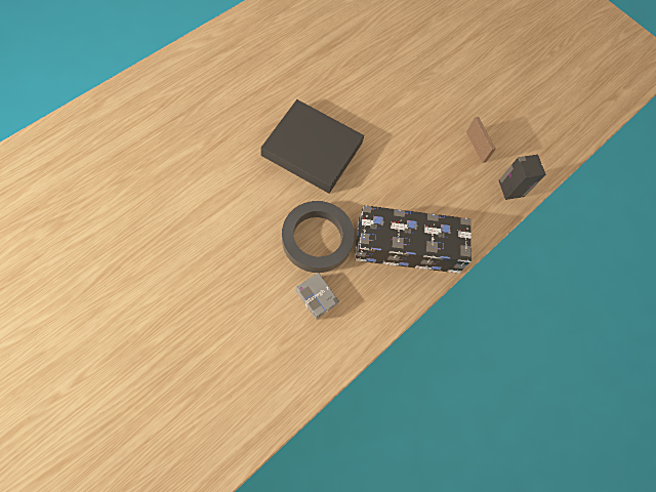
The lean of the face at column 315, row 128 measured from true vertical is 90 deg.
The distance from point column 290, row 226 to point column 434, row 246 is 21.9 cm.
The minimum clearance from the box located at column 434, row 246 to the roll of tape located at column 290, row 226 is 0.6 cm.
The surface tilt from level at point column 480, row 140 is 89 deg.
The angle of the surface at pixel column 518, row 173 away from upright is 1 deg.
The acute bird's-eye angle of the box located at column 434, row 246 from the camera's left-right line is 5 deg.
